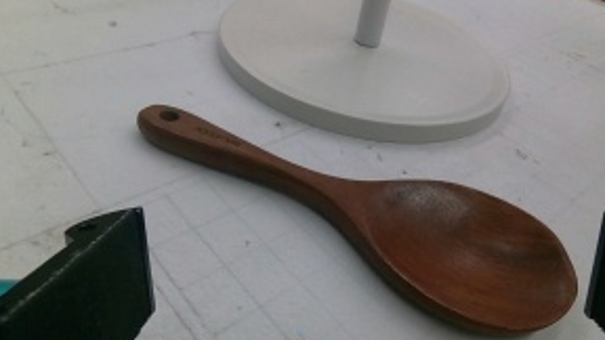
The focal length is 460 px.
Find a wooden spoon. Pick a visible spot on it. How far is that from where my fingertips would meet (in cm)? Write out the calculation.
Where the fingertips would meet: at (362, 231), depth ≈ 11.4 cm
Wooden spoon: at (452, 244), depth ≈ 19.5 cm
Forward = object depth - fingertip depth = 19.5 - 11.4 = 8.1 cm
Right of the fingertips ≈ 4.5 cm
Down from the fingertips ≈ 1.1 cm
Straight-line distance = √(forward² + right² + down²) = √(8.1² + 4.5² + 1.1²) = 9.3 cm
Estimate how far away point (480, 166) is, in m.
0.26
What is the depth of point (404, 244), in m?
0.19
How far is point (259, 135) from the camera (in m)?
0.25
